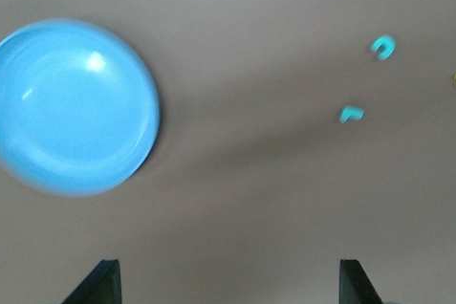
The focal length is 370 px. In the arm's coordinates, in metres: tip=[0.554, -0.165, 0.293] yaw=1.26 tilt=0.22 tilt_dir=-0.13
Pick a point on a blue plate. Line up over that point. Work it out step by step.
Blue plate: pixel (67, 104)
Spot straight below the gripper: (235, 106)
Gap right in the picture ≈ -0.197 m
Gap up in the picture ≈ 0.009 m
Picture right, in the arm's axes = (cos(yaw), sin(yaw)) = (cos(1.26), sin(1.26)) = (0.306, 0.952)
Picture up, in the arm's axes = (-sin(yaw), cos(yaw)) = (-0.952, 0.306)
Move = gap right · picture right + gap up · picture up = -0.197 · (0.306, 0.952) + 0.009 · (-0.952, 0.306) = (-0.069, -0.185) m
Goal = tip + move = (0.554, -0.165) + (-0.069, -0.185) = (0.485, -0.350) m
Length of the move = √((-0.069)² + (-0.185)²) = 0.197 m
Lined up to begin with (within 0.02 m)? 0.197 ≥ 0.02, so no
